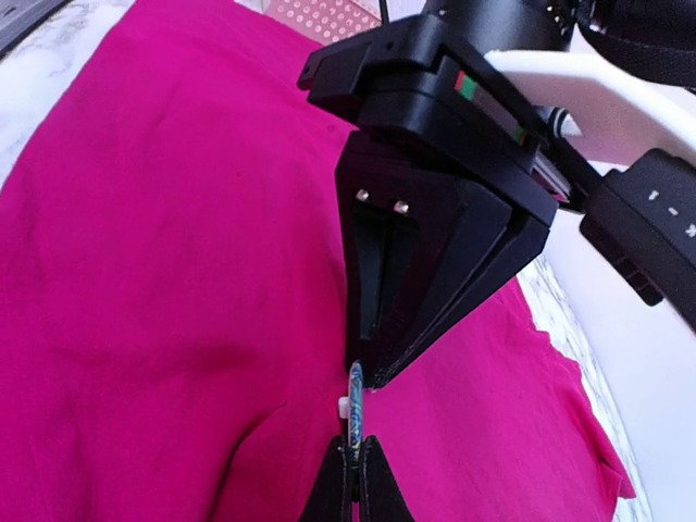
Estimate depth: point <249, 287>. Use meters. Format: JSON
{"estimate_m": 0.157}

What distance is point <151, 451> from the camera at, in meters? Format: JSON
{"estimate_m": 0.092}

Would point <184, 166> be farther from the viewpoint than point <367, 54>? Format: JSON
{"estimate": true}

